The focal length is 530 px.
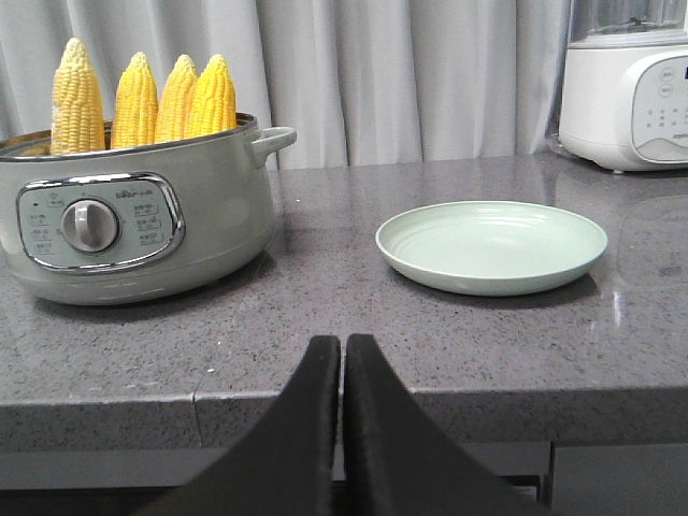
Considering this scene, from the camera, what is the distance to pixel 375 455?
73 millimetres

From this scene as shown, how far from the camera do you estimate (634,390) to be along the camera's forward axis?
0.318m

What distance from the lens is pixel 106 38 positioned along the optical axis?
0.882 meters

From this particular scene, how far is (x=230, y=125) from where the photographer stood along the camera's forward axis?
52.5cm

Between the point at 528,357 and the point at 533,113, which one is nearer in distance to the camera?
the point at 528,357

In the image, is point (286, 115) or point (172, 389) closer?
point (172, 389)

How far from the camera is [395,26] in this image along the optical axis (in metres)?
0.839

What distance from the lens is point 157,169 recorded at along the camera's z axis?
40.9 centimetres

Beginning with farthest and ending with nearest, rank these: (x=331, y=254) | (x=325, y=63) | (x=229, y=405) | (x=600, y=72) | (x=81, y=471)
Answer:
(x=325, y=63) → (x=600, y=72) → (x=331, y=254) → (x=81, y=471) → (x=229, y=405)

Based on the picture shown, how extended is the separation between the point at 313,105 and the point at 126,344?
1.970 ft

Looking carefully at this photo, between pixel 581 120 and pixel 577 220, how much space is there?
1.071 feet

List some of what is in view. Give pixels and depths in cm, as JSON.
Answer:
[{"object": "curtain", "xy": [409, 75], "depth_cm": 86.5}, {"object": "white appliance", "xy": [629, 90], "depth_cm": 66.8}]

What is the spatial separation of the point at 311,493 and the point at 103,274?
1.301ft

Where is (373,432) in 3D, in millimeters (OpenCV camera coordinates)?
(4, 28, 79)

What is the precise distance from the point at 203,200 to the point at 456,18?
23.60 inches

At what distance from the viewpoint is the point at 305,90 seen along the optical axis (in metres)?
0.899

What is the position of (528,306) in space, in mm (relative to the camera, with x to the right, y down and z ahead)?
(140, 49, 409)

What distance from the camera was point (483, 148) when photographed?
907mm
